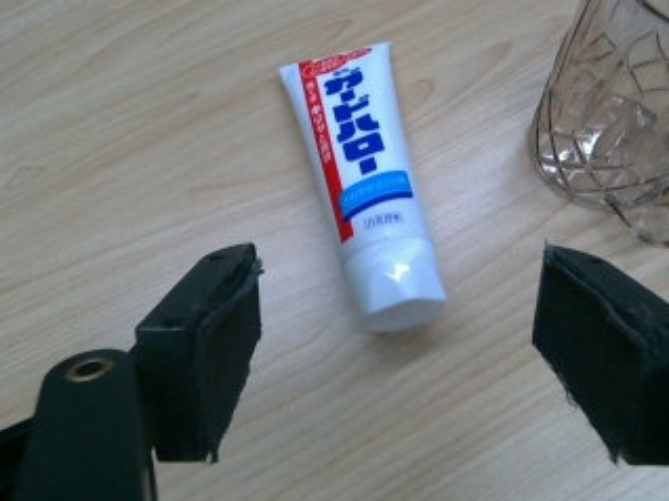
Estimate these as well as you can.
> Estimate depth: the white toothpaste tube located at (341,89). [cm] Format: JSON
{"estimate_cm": 22.1}
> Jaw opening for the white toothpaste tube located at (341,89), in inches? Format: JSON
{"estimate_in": 1.5}
